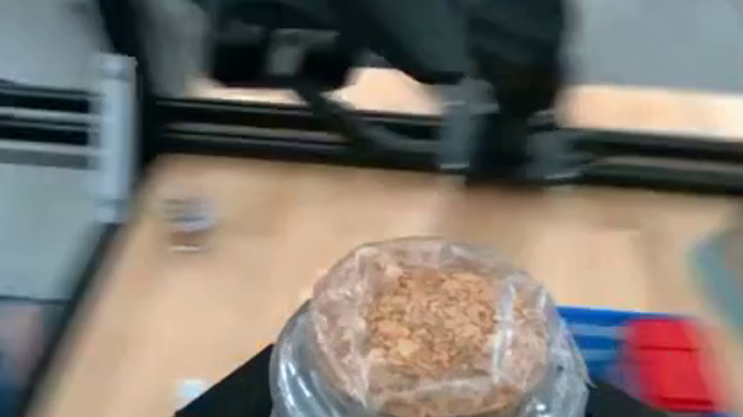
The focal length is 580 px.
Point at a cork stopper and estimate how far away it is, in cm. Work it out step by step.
Pixel: (429, 313)
Opposite edges: (314, 333), (547, 342)
Span in the image = √((547 − 314)² + (342 − 333)²) = 233 px
True span ≈ 2.7 cm
Distance from the camera = focal length × true span ÷ span in the image = 580 × 2.7 ÷ 233 = 6.7 cm
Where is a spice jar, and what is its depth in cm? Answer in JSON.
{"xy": [429, 377], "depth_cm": 6.2}
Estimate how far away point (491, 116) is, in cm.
55.1
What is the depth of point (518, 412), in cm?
6.1
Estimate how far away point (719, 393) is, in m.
0.339
